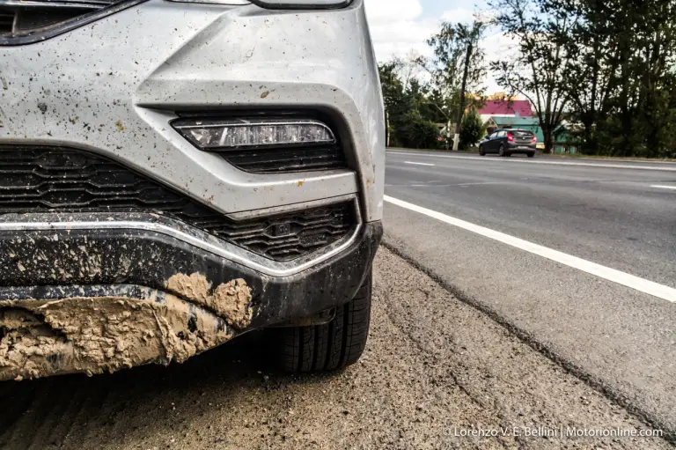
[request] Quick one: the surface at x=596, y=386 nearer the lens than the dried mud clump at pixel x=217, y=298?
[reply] nope
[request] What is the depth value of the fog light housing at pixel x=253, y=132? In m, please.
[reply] 1.47
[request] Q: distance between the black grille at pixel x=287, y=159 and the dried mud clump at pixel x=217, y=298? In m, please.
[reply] 0.30
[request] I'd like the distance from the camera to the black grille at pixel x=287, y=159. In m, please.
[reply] 1.52
